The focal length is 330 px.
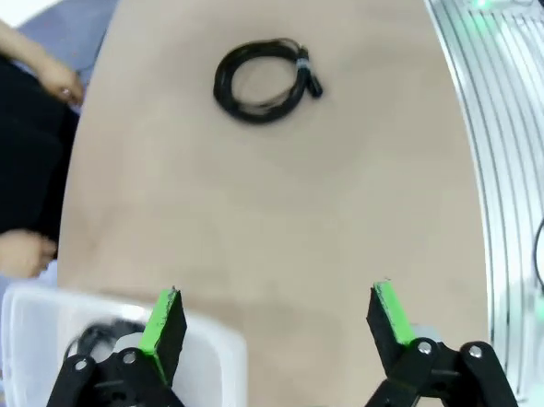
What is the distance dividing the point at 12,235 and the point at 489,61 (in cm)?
99.8

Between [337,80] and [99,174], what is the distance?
0.377 metres

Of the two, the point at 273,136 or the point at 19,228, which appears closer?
the point at 273,136

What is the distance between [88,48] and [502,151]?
2.321 meters

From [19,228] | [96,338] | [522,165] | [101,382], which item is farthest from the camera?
[19,228]

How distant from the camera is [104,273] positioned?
0.425m

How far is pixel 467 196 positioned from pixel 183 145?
1.220ft

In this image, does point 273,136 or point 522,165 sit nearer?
point 273,136

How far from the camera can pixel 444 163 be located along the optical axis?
0.364 m

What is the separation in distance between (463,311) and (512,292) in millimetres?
209

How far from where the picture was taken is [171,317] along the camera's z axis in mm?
120

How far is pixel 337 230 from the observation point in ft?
1.223

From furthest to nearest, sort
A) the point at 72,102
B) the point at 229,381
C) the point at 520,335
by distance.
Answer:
the point at 72,102, the point at 520,335, the point at 229,381

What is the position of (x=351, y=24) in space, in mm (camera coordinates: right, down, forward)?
(118, -269, 442)

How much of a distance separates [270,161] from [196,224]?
0.121 m

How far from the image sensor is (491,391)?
0.068m

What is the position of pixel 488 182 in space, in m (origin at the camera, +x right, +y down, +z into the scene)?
(0.362, -0.037, 0.480)

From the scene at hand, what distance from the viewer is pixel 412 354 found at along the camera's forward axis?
0.090 metres

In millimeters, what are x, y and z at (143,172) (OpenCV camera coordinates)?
(-183, -44, 451)

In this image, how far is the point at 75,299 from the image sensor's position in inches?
11.87

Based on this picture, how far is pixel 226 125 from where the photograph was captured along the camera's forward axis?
439 millimetres

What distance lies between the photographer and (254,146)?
1.383ft
